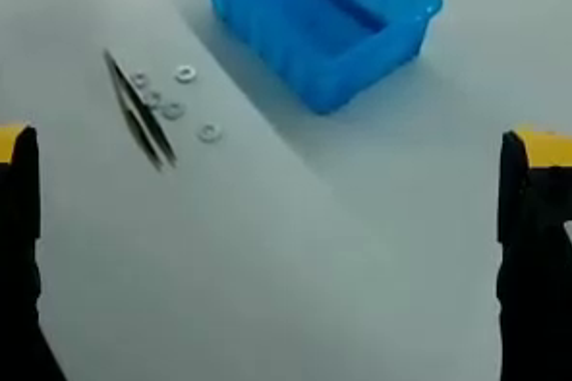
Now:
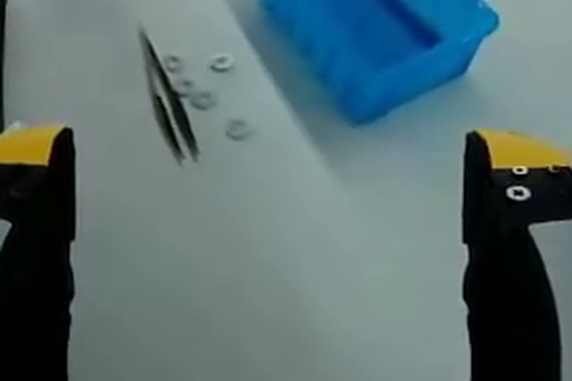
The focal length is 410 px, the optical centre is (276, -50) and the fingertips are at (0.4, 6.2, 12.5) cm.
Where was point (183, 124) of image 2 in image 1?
[157, 133]
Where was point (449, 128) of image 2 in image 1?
[410, 109]
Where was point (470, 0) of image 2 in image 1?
out of view
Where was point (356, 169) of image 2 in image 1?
[324, 157]
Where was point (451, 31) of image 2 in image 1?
[397, 18]
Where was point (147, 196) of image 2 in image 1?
[130, 204]
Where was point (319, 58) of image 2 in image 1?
[277, 59]
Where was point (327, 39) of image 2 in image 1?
[282, 41]
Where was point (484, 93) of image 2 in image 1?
[438, 73]
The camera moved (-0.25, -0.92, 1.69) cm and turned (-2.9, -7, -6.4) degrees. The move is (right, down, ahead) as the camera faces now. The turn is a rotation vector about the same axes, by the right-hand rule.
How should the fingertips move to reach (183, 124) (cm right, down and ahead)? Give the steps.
Match in image 1: (157, 133)
Lens distortion: too large to triangulate
Depth ≈ 23.5 cm
Right of the camera ≈ -5.8 cm
Down from the camera ≈ 10.9 cm
Offset = (right, down, depth) - fingertips = (-5.8, 10.9, 23.5) - (0.4, 6.2, 12.5) = (-6.2, 4.7, 11.0) cm
Is that point where the fingertips would close? no
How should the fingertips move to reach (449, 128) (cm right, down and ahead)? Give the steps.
Match in image 1: (410, 109)
Lens distortion: too large to triangulate
Depth ≈ 23.5 cm
Right of the camera ≈ 11.4 cm
Down from the camera ≈ 11.8 cm
Offset = (right, down, depth) - fingertips = (11.4, 11.8, 23.5) - (0.4, 6.2, 12.5) = (11.0, 5.6, 11.0) cm
Is that point where the fingertips would close? no
